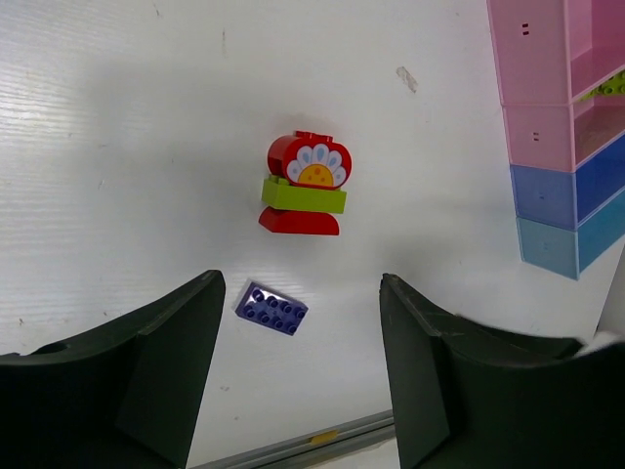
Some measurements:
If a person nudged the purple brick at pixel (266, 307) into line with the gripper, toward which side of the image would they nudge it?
Right.

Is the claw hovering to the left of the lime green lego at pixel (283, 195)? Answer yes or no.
No.

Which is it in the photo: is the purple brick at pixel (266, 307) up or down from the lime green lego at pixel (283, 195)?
Down.

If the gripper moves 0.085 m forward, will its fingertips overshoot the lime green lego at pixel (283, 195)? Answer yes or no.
No.

